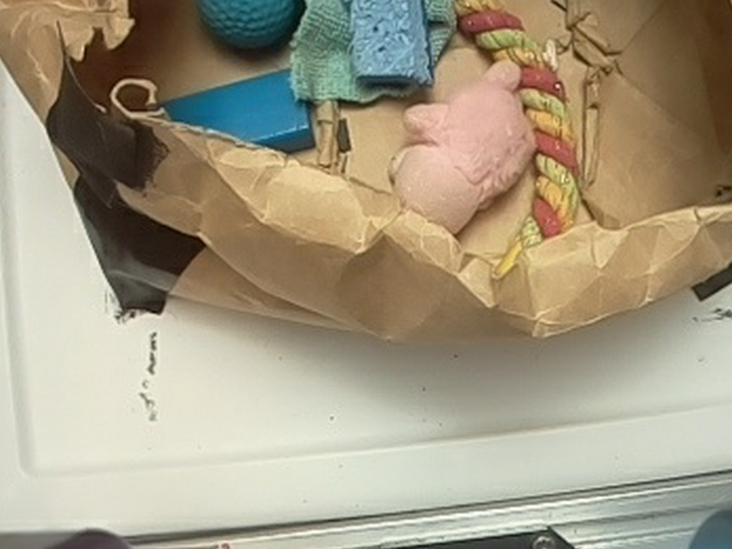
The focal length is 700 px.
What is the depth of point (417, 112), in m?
0.267
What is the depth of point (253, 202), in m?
0.171
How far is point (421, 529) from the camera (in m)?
0.275
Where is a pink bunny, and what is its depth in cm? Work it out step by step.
Location: (472, 144)
Edges: (443, 103), (493, 198)
Apparent size = √((493 − 443)² + (198 − 103)²) = 107 px
Physical size ≈ 4.1 cm
Depth = focal length × physical size ÷ apparent size = 700 × 4.1 ÷ 107 = 26.8 cm
